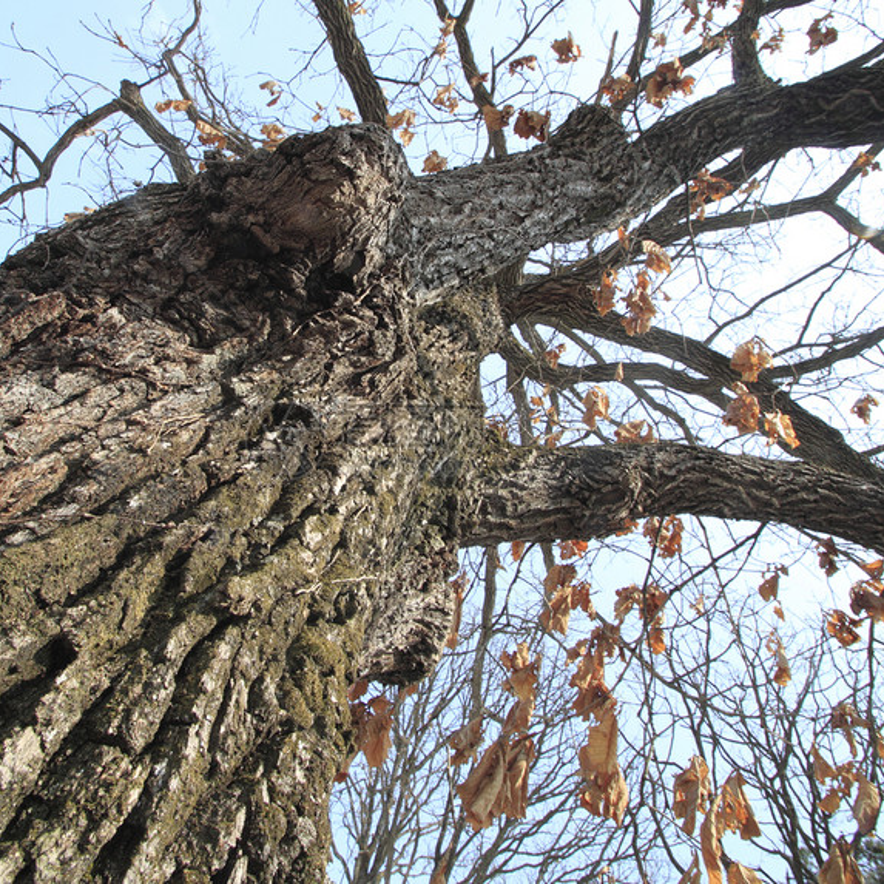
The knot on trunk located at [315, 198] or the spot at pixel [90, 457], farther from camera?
The knot on trunk located at [315, 198]
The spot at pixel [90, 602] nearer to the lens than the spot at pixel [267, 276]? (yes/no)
Yes
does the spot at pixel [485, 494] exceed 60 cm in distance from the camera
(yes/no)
Yes
